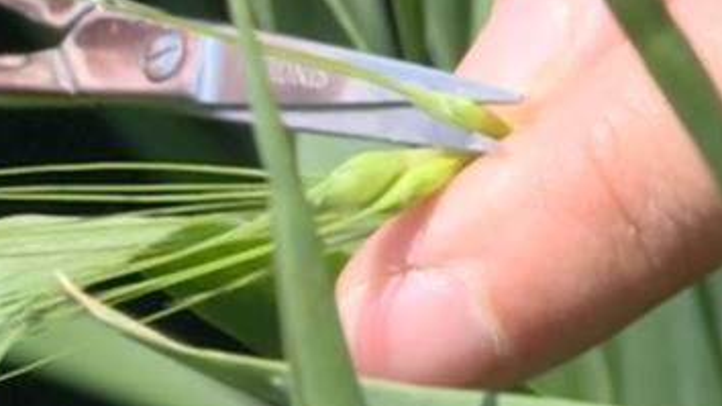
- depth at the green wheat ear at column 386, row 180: 36.8 centimetres
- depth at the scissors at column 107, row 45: 41.7 centimetres
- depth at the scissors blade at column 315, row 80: 39.0 centimetres
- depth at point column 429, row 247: 35.6 centimetres
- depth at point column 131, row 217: 35.2 centimetres
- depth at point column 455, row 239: 35.6 centimetres
